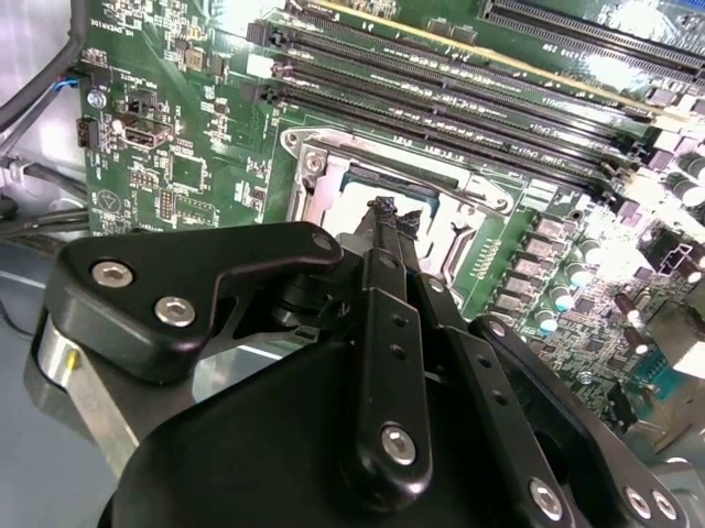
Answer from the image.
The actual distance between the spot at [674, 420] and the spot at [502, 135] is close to 16 centimetres.
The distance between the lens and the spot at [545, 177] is 17 centimetres.
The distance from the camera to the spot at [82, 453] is 18 centimetres.
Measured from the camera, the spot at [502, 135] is 17 centimetres away.
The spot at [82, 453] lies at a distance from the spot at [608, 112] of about 25 centimetres.
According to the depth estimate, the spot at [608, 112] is 16 centimetres from the camera.
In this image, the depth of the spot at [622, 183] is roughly 16 centimetres.
